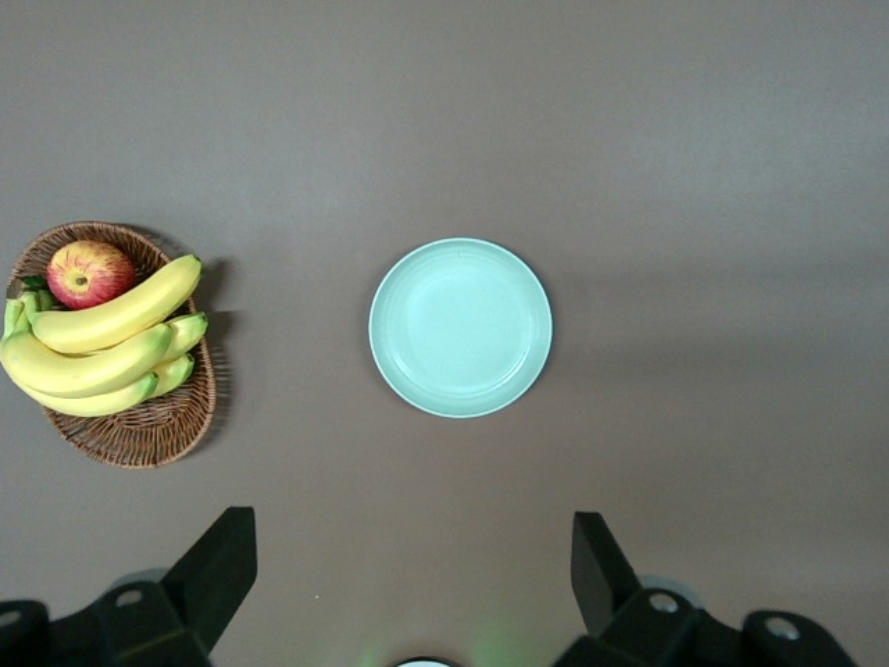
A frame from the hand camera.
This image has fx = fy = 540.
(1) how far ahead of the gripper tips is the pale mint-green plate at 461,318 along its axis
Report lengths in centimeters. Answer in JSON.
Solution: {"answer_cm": 44.7}
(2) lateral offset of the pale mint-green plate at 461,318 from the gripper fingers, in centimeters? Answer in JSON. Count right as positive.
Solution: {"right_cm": 2.4}
